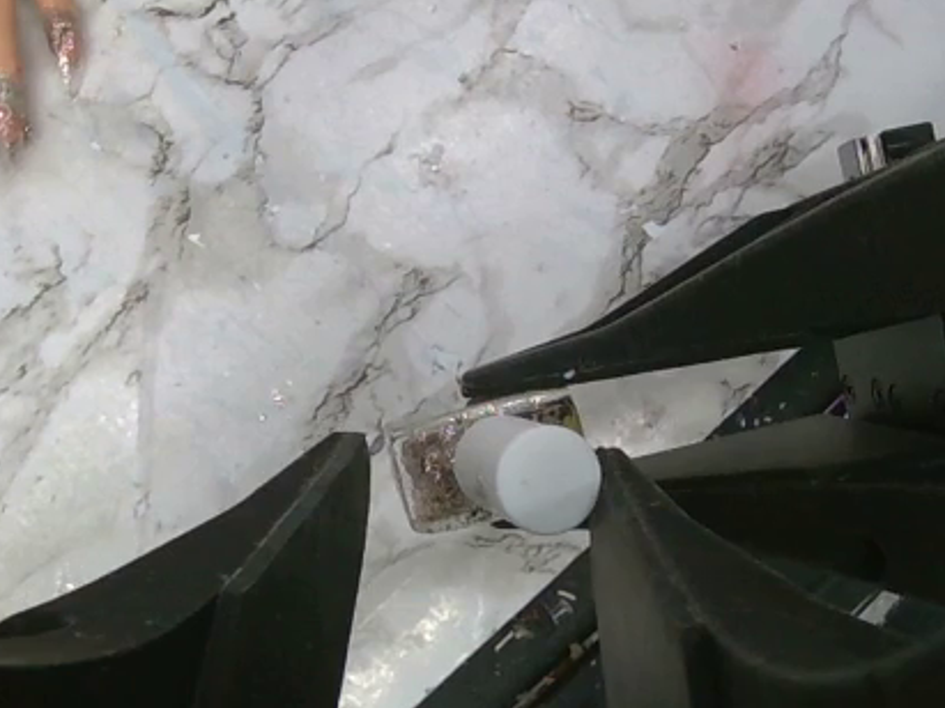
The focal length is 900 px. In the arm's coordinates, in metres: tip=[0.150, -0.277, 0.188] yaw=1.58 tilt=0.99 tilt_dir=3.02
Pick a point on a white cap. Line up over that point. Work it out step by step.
White cap: at (532, 472)
Spot straight below the gripper: (471, 469)
Error right in the image ~ 0.004 m
Error up in the image ~ 0.001 m
Image right, in the arm's axes = (cos(yaw), sin(yaw)) = (cos(1.58), sin(1.58)) = (-0.009, 1.000)
Image up, in the arm's axes = (-sin(yaw), cos(yaw)) = (-1.000, -0.009)
Move = error right * image right + error up * image up = 0.004 * (-0.009, 1.000) + 0.001 * (-1.000, -0.009) = (-0.001, 0.004) m
Goal = tip + move = (0.150, -0.277) + (-0.001, 0.004) = (0.149, -0.273) m
Length of the move = sqrt((-0.001)**2 + 0.004**2) = 0.004 m
Lined up before the move (within 0.02 m)? 0.004 < 0.02, so yes
